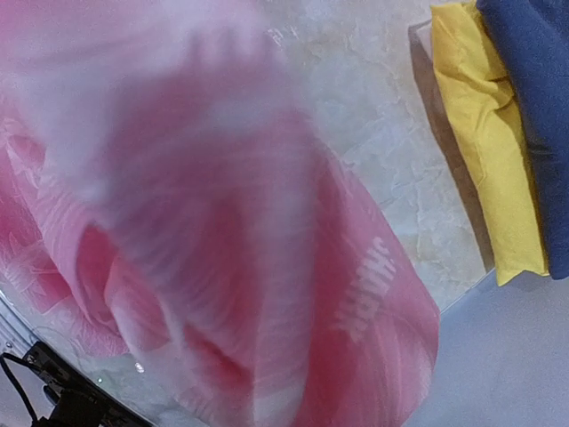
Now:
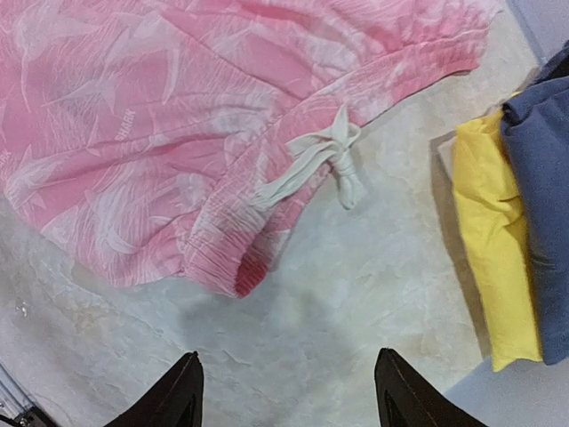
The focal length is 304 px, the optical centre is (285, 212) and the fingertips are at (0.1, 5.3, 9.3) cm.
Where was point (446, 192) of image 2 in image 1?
[430, 80]
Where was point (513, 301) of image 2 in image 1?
[512, 198]
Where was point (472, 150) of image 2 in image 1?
[447, 23]
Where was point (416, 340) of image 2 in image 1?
[411, 241]
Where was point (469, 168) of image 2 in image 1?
[446, 42]
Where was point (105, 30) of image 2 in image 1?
out of view
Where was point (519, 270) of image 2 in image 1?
[516, 162]
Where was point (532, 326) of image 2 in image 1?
[535, 230]
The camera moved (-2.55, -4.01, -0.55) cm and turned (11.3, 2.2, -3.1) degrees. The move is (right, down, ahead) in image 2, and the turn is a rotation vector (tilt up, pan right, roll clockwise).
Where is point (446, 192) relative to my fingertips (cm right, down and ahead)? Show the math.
Same point in image 1: (430, 80)
Lens distortion: too large to triangulate
Depth ~ 24.0 cm
Right of the camera ~ 14.1 cm
Down from the camera ~ -1.7 cm
Offset = (right, down, depth) - fingertips = (14.1, -1.7, 24.0) - (0.1, 5.3, 9.3) = (14.0, -7.0, 14.7) cm
Between the fingers? no
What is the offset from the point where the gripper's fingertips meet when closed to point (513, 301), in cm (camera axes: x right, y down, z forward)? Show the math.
Same point in image 1: (512, 198)
Lens distortion: too large to triangulate
Depth ~ 20.8 cm
Right of the camera ~ 20.1 cm
Down from the camera ~ 7.8 cm
Offset = (right, down, depth) - fingertips = (20.1, 7.8, 20.8) - (0.1, 5.3, 9.3) = (20.0, 2.5, 11.5) cm
Between the fingers? no
